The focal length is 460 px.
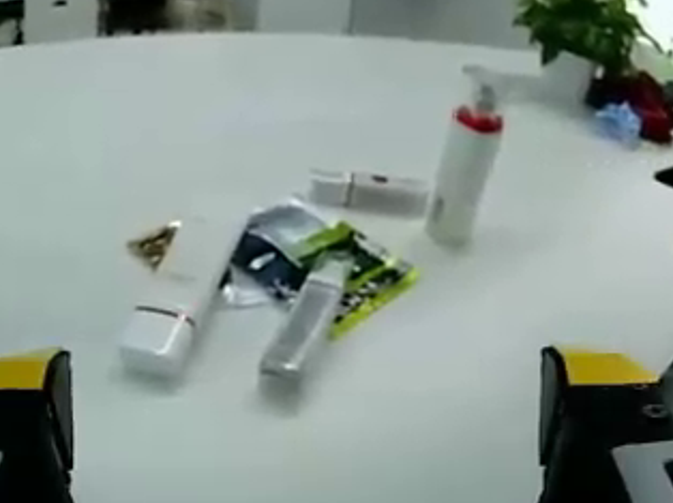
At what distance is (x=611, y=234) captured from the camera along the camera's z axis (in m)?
0.494

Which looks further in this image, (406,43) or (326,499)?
(406,43)

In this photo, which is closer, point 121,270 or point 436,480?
point 436,480

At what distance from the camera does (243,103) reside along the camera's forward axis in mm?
659

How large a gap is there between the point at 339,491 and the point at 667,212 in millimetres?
638

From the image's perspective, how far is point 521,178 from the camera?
58.6cm

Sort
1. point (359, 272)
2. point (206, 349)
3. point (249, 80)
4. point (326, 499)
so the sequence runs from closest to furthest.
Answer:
point (326, 499) < point (206, 349) < point (359, 272) < point (249, 80)

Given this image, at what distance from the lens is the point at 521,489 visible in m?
0.234

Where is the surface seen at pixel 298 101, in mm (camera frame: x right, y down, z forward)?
(-59, -240, 701)

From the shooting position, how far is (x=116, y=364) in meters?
0.263

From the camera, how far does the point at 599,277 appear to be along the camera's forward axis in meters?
0.419

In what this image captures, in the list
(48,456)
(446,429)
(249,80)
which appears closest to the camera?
(48,456)

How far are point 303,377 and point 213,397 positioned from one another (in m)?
0.059

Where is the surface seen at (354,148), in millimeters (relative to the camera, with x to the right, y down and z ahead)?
(25, -133, 580)

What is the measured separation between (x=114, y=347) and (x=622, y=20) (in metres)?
1.167

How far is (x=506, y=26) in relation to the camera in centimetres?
241.3

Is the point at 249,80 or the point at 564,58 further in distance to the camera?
the point at 564,58

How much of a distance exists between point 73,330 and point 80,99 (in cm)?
47.7

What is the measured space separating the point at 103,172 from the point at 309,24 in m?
2.734

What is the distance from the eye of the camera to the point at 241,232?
365 mm

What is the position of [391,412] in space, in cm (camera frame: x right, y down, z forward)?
(3.6, 10.3, 27.6)

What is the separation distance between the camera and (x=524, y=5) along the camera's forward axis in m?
0.984
